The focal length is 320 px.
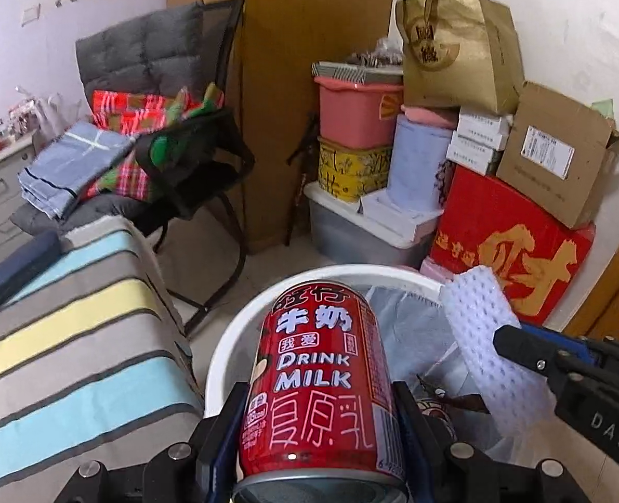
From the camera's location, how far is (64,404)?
16.1 centimetres

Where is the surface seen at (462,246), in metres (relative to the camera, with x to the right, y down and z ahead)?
(0.405, -0.025, 0.784)

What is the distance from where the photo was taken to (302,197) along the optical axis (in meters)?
1.100

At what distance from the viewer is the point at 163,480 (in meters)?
0.054

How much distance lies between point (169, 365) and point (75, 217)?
0.441m

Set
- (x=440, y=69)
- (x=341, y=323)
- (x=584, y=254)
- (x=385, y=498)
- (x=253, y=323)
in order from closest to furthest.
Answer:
1. (x=385, y=498)
2. (x=341, y=323)
3. (x=253, y=323)
4. (x=584, y=254)
5. (x=440, y=69)

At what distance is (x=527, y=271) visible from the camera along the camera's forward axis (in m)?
0.646

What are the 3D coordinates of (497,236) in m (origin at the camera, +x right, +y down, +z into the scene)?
(0.459, -0.052, 0.690)

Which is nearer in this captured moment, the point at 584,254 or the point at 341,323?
the point at 341,323

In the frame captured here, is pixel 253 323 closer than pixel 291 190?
Yes

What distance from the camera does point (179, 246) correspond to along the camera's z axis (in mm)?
1144

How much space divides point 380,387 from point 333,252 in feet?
3.258

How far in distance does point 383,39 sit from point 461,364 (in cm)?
103.5

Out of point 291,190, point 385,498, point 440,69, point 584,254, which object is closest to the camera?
point 385,498

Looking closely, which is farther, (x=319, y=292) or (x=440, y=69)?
(x=440, y=69)

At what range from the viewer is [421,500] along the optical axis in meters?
0.058

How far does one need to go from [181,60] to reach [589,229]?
0.972 meters

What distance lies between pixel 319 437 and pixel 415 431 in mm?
29

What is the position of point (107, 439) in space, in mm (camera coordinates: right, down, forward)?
(-133, 112, 148)

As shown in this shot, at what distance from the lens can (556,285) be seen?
58.7 cm

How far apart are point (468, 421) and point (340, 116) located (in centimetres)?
80.8

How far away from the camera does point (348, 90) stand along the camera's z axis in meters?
0.766

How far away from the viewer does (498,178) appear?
0.659 m
